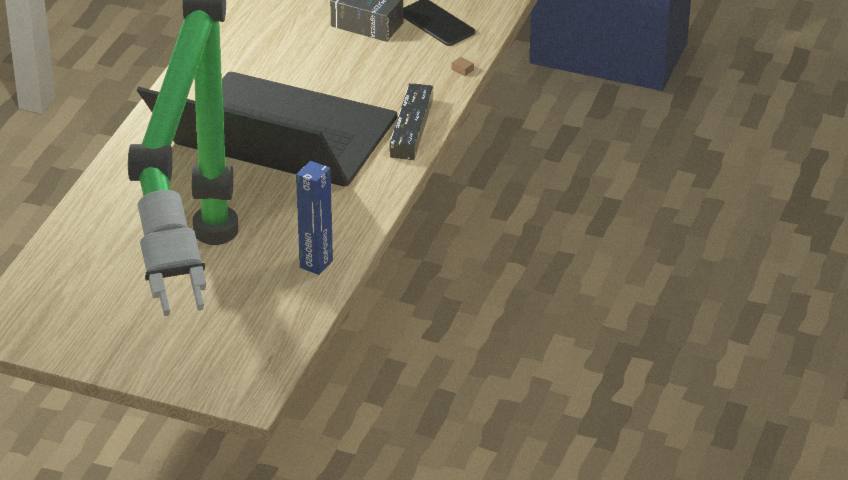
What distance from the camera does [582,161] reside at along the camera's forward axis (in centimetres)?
571.0

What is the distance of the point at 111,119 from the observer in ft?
19.149

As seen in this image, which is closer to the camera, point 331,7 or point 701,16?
point 331,7

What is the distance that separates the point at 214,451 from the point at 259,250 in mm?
760

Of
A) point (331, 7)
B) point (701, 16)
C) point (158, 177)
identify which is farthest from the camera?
point (701, 16)

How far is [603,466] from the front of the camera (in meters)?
4.913

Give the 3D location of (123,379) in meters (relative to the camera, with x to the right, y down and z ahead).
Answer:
(-0.498, 0.231, 4.053)

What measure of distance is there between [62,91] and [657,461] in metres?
1.862

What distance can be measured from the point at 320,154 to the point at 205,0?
0.409 metres

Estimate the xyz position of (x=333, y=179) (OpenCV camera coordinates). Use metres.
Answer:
(-0.165, -0.110, 4.450)

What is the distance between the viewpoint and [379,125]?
180.77 inches

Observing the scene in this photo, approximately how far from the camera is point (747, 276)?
5.382 m

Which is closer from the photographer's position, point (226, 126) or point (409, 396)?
point (226, 126)

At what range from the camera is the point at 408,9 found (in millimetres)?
4907

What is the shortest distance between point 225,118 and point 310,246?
0.295m

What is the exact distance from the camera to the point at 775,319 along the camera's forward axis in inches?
207.42

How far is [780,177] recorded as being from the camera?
18.579 ft
